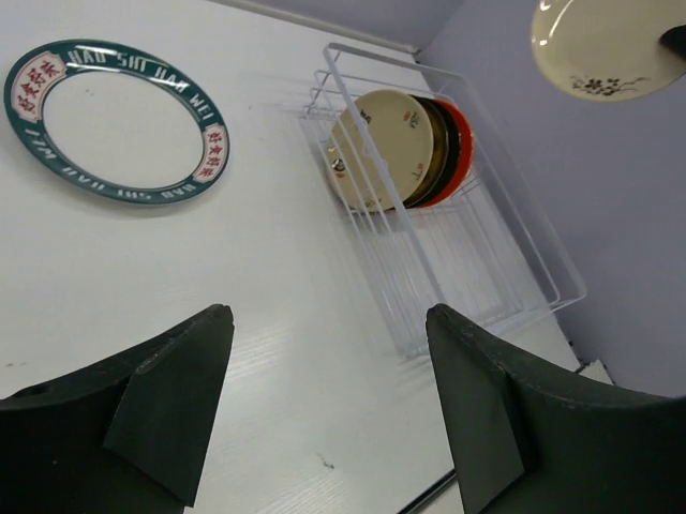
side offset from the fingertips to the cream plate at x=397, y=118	Right by 7.0cm
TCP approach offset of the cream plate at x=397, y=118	38.1cm
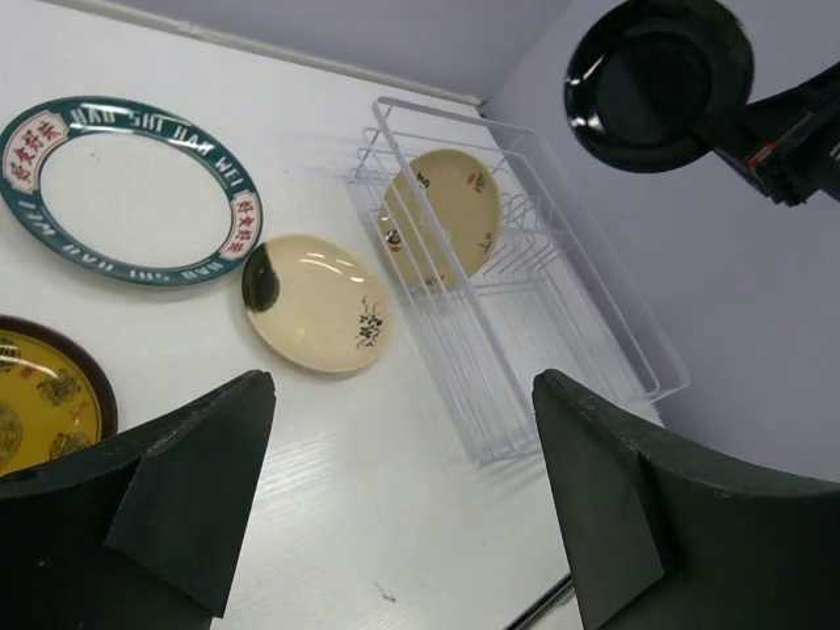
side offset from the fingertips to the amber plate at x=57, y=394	Left by 23.4cm
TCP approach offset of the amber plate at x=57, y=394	9.2cm
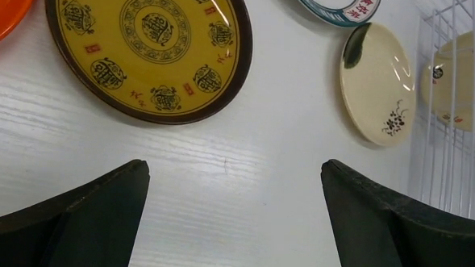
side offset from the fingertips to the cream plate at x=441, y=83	Right by 28.0cm
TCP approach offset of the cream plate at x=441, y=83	24.9cm
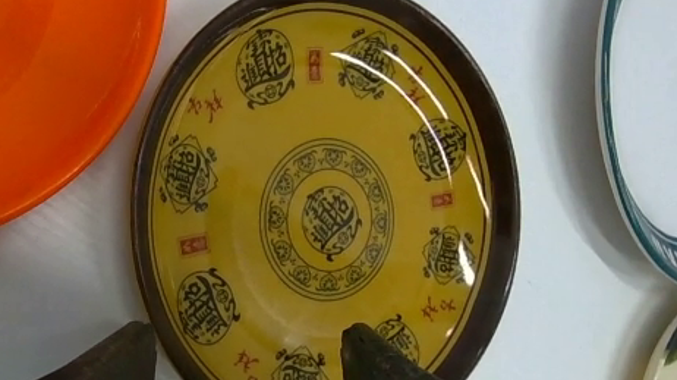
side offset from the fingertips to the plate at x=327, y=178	Right by 2.5cm
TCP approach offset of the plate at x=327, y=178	6.4cm
